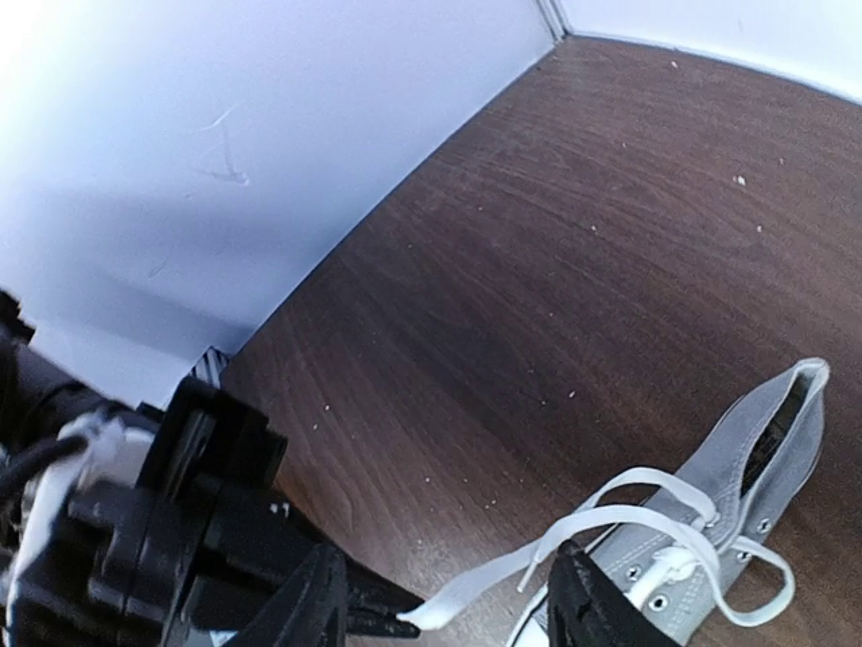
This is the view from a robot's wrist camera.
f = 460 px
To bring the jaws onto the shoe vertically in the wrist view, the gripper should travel 81mm down.
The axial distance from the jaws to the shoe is 53mm.
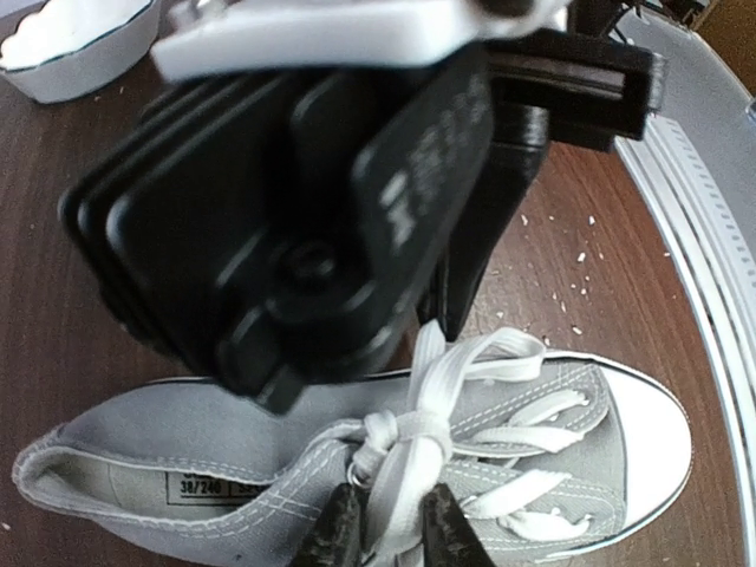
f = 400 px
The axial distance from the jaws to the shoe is 24mm.
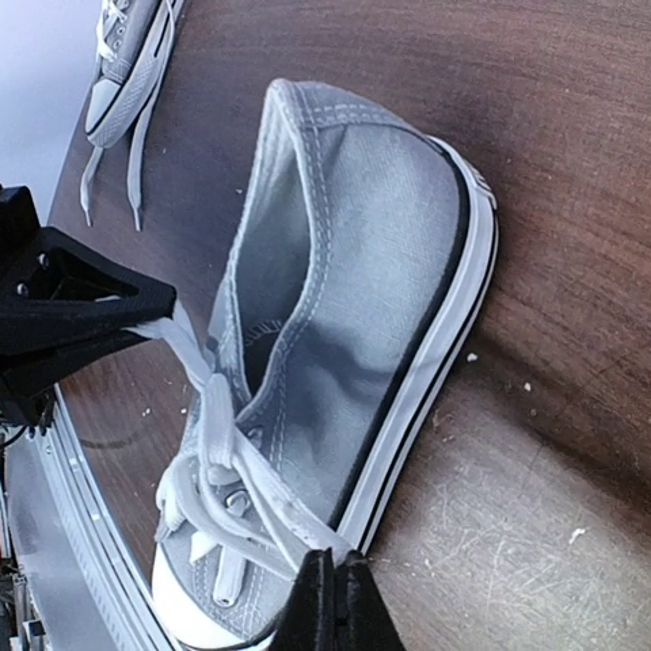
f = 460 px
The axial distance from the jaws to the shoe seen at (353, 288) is 60mm.
